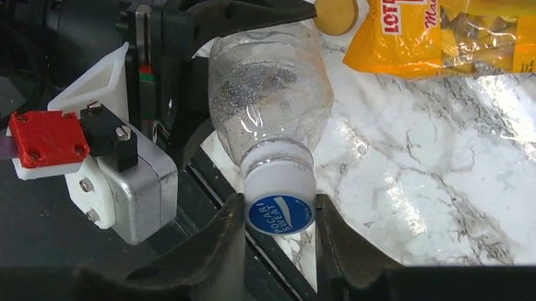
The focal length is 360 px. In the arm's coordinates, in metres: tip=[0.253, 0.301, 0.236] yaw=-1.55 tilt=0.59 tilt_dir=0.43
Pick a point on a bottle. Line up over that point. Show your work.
Bottle: pixel (271, 96)
Where the gripper would land: (282, 201)
Offset right in the image ≈ -0.019 m
Offset up in the image ≈ 0.034 m
Image right, in the arm's axes = (cos(yaw), sin(yaw)) = (cos(-1.55), sin(-1.55)) = (0.021, -1.000)
Image up, in the arm's axes = (-sin(yaw), cos(yaw)) = (1.000, 0.021)
Move = offset right × image right + offset up × image up = -0.019 × (0.021, -1.000) + 0.034 × (1.000, 0.021) = (0.034, 0.020) m
Target = tip + move = (0.253, 0.301) + (0.034, 0.020) = (0.287, 0.321) m
Length of the move = √(0.034² + 0.020²) = 0.039 m
Lined up to begin with (within 0.02 m)? 0.039 ≥ 0.02, so no
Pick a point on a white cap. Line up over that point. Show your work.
White cap: pixel (278, 165)
Where the gripper would land: (282, 201)
Offset right in the image ≈ -0.001 m
Offset up in the image ≈ 0.017 m
Image right, in the arm's axes = (cos(yaw), sin(yaw)) = (cos(-1.55), sin(-1.55)) = (0.021, -1.000)
Image up, in the arm's axes = (-sin(yaw), cos(yaw)) = (1.000, 0.021)
Move = offset right × image right + offset up × image up = -0.001 × (0.021, -1.000) + 0.017 × (1.000, 0.021) = (0.017, 0.001) m
Target = tip + move = (0.253, 0.301) + (0.017, 0.001) = (0.270, 0.302) m
Length of the move = √(0.017² + 0.001²) = 0.017 m
Lined up to begin with (within 0.02 m)? 0.017 < 0.02, so yes
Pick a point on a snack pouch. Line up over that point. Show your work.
Snack pouch: pixel (478, 3)
Where the gripper would land: (282, 201)
Offset right in the image ≈ 0.092 m
Offset up in the image ≈ 0.082 m
Image right, in the arm's axes = (cos(yaw), sin(yaw)) = (cos(-1.55), sin(-1.55)) = (0.021, -1.000)
Image up, in the arm's axes = (-sin(yaw), cos(yaw)) = (1.000, 0.021)
Move = offset right × image right + offset up × image up = 0.092 × (0.021, -1.000) + 0.082 × (1.000, 0.021) = (0.084, -0.090) m
Target = tip + move = (0.253, 0.301) + (0.084, -0.090) = (0.337, 0.211) m
Length of the move = √(0.084² + (-0.090)²) = 0.123 m
Lined up to begin with (within 0.02 m)? 0.123 ≥ 0.02, so no
